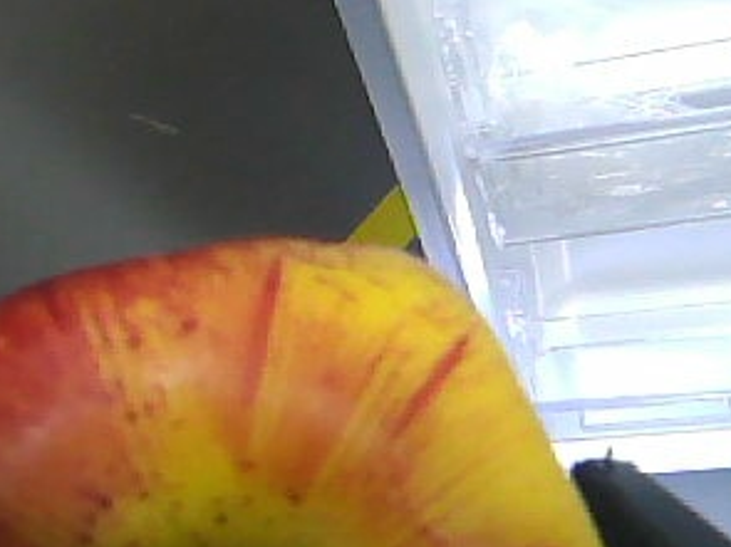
Operator: What's the distance from my viewpoint to the point at (301, 92)? I need it in m. Digits only.
Robot: 1.327
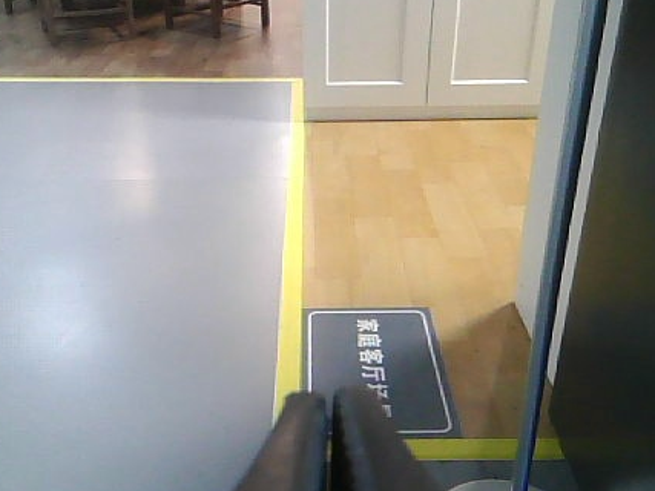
Operator: What's the distance from my viewpoint to the dark sign mat seen at (376, 365)? I need it in m. Digits only.
Robot: 1.585
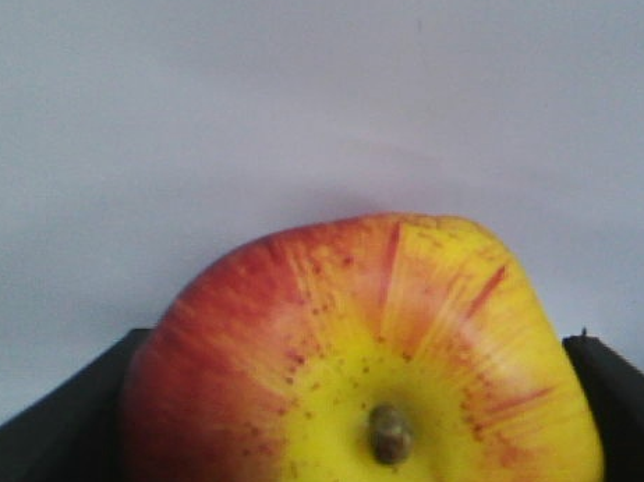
Operator: What's the distance from my viewpoint to the point at (425, 204)? I need it in m. Digits only.
Robot: 0.155
